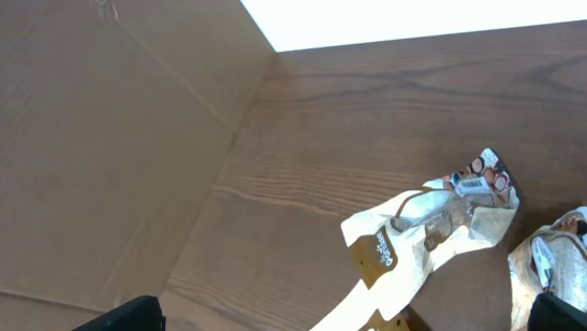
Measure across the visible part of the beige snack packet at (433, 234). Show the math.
True size ~ 20.4 cm
Opposite edges: (361, 271), (516, 194)
Size in pixels = sqrt((516 - 361)**2 + (271 - 194)**2) = 173 px
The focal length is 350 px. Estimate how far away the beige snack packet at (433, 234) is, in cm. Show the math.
Distance from the camera = focal length * true size / size in pixels = 350 * 20.4 / 173 = 41.3 cm
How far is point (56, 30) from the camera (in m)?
0.450
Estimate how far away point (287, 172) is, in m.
0.609
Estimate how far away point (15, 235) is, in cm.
43.4
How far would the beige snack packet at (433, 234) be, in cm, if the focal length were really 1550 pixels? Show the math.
Distance from the camera = focal length * true size / size in pixels = 1550 * 20.4 / 173 = 182.8 cm
